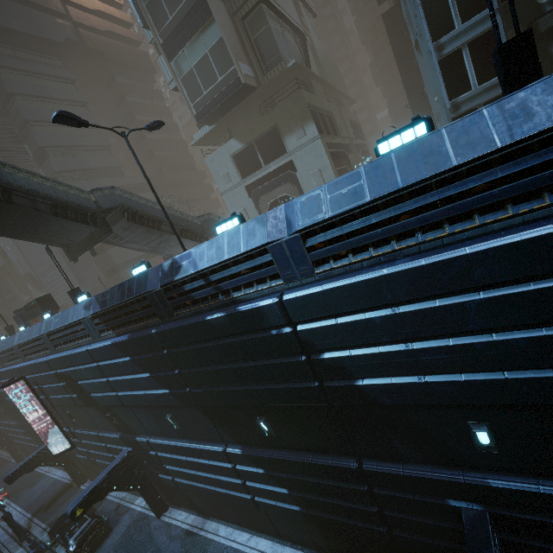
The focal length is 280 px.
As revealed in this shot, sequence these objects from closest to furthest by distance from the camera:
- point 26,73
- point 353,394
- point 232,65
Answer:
1. point 353,394
2. point 232,65
3. point 26,73

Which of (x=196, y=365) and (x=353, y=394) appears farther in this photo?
(x=196, y=365)

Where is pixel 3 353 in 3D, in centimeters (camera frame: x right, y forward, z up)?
(-2215, 2247, -628)

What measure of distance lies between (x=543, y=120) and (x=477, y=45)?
14.3 m

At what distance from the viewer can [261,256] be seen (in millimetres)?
7816

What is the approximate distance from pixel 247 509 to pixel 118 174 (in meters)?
41.9

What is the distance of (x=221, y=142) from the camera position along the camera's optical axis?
31.9 metres

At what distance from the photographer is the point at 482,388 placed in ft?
19.5

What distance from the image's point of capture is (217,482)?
13336 millimetres

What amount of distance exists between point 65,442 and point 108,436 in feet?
30.3

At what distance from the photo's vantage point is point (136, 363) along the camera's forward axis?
12234 millimetres

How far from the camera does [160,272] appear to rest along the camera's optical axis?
35.8 feet

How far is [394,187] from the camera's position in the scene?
5.69m

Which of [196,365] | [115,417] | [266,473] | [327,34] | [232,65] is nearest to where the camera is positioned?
[196,365]

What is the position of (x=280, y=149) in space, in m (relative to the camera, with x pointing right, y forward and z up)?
(0.36, 25.58, 11.79)

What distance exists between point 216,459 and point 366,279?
11.3 m

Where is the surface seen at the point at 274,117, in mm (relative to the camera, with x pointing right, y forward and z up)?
(-192, 24547, 14076)

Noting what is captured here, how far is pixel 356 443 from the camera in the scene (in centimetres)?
853

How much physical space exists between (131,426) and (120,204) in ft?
41.8

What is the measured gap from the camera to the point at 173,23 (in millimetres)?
22703

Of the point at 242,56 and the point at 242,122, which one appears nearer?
the point at 242,56

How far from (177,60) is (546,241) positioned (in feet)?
96.2

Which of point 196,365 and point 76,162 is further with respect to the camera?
point 76,162
